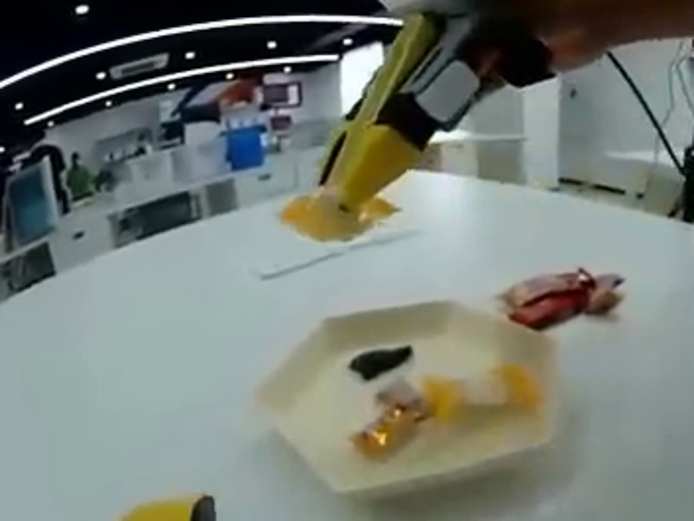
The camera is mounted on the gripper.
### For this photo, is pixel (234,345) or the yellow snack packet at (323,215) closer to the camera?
The yellow snack packet at (323,215) is nearer.

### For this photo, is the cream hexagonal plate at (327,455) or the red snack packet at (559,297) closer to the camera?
The cream hexagonal plate is nearer.

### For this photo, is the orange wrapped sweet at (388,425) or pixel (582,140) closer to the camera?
The orange wrapped sweet at (388,425) is nearer.

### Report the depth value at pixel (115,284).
It's roughly 70.7cm from the lens.

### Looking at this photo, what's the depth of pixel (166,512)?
Looks like 9.1cm.

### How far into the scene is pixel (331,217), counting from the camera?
The depth is 23.1cm.

